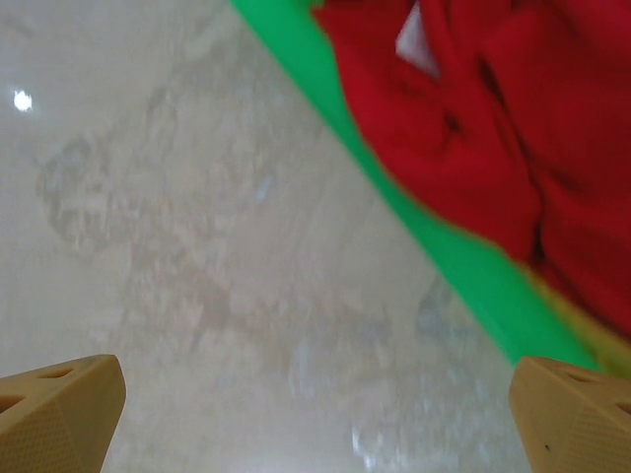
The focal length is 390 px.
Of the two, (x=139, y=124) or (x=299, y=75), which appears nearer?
(x=299, y=75)

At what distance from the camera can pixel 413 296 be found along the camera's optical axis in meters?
0.20

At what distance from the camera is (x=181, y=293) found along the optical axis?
243 mm

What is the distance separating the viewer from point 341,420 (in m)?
0.21

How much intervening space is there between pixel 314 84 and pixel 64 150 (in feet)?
0.76

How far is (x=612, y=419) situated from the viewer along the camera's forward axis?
64mm

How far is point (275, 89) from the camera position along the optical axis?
0.23m

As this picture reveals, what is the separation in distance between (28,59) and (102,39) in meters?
0.07

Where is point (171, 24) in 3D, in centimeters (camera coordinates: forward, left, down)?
(25.1, 9.3, -13.7)

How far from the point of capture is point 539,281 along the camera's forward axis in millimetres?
132

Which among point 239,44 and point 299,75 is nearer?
point 299,75

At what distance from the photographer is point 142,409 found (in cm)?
24.9

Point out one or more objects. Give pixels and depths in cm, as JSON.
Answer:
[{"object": "white tag", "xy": [419, 40], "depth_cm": 13.7}, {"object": "green basket", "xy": [463, 267], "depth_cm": 11.1}, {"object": "t-shirt", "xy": [513, 129], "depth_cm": 11.4}]

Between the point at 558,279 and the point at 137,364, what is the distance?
9.51 inches

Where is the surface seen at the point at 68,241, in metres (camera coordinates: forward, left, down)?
(0.269, 0.171, 0.005)

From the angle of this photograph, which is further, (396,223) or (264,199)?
(264,199)

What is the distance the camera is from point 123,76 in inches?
10.24

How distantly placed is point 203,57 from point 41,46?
0.14 meters
